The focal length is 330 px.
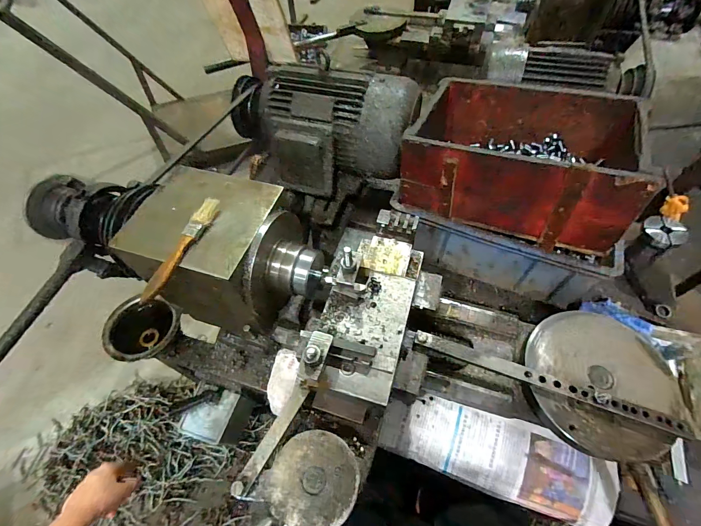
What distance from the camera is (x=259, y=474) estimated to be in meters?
0.38

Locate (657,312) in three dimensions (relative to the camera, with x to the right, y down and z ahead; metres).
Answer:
(0.584, 0.094, 0.636)

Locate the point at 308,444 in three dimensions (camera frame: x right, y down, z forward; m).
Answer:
(-0.050, 0.217, 0.399)

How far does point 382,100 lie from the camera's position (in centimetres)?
60.0

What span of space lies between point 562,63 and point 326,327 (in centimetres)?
78.9

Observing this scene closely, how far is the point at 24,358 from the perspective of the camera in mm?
1296

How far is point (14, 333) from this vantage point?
0.45 metres

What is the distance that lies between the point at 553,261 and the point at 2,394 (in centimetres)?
187.9

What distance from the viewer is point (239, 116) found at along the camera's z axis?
707mm

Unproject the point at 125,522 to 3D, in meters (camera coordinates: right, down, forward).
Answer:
(-0.724, 0.836, 1.076)

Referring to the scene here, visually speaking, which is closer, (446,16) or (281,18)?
(281,18)

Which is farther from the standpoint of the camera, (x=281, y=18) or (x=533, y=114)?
(x=281, y=18)

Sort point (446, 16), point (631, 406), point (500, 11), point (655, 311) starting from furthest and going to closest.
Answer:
point (500, 11)
point (446, 16)
point (655, 311)
point (631, 406)

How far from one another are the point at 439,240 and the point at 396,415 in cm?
33.7

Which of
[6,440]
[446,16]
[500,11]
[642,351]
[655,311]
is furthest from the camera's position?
[500,11]

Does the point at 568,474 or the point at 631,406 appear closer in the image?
the point at 631,406

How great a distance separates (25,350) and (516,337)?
5.600 ft

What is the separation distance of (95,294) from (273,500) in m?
1.53

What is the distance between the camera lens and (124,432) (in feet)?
3.66

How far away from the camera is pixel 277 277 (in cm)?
44.9

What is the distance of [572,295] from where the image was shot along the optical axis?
25.69 inches

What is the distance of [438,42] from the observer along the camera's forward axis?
1.04 metres

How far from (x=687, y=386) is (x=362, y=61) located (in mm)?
1342
